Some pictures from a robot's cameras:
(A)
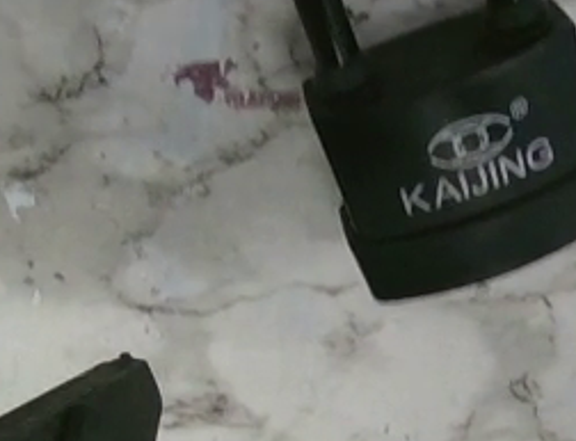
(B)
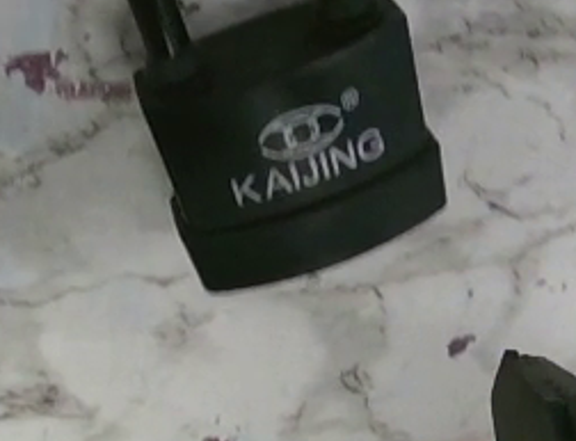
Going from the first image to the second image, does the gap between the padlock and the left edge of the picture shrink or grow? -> Shrink
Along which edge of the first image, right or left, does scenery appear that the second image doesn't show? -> Left
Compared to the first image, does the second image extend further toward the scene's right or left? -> Right
